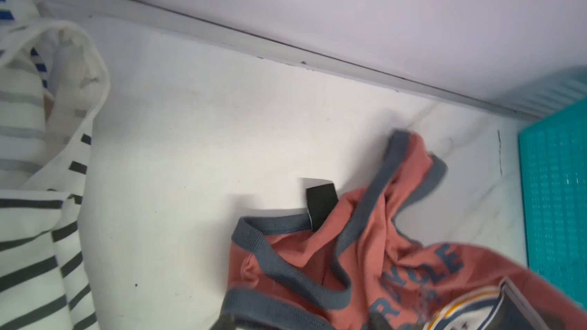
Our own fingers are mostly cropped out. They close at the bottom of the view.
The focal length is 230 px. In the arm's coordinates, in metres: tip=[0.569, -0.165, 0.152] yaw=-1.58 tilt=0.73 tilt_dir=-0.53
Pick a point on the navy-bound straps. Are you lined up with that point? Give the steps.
Navy-bound straps: at (294, 273)
Where the gripper would land if lowered vertically: (257, 282)
Error right in the picture ≈ 0.029 m
Error up in the picture ≈ 0.005 m
Picture right, in the arm's axes = (cos(yaw), sin(yaw)) = (cos(-1.58), sin(-1.58)) = (-0.009, -1.000)
Picture up, in the arm's axes = (-sin(yaw), cos(yaw)) = (1.000, -0.009)
Move = error right * picture right + error up * picture up = 0.029 * (-0.009, -1.000) + 0.005 * (1.000, -0.009) = (0.005, -0.029) m
Target = tip + move = (0.569, -0.165) + (0.005, -0.029) = (0.574, -0.194) m
Distance to move = sqrt(0.005^2 + (-0.029)^2) = 0.029 m
Lined up (within 0.02 m)? 0.029 >= 0.02, so no
